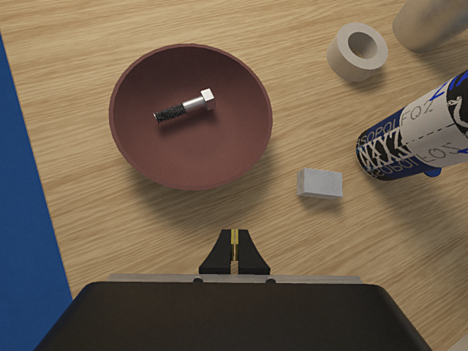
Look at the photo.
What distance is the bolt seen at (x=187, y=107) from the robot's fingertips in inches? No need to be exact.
Around 4in.
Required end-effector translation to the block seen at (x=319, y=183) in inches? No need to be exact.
Right by 3in; up by 1in; forward by 1in.
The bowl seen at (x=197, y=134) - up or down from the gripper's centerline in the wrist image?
Up.
